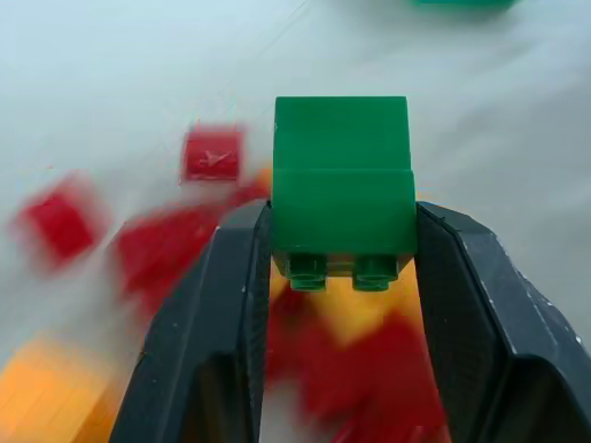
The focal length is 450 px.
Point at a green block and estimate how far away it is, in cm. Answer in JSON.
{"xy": [343, 193], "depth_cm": 9.8}
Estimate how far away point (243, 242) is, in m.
0.08
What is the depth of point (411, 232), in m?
0.10
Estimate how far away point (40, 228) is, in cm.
22.5
